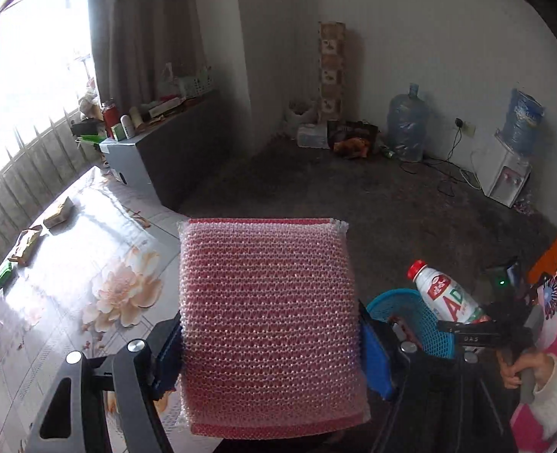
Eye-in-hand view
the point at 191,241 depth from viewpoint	10 centimeters.
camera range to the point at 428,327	46 centimeters.
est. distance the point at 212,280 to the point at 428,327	59 centimeters.
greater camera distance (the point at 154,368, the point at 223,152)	The point at 223,152.
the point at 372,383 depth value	7 centimeters.
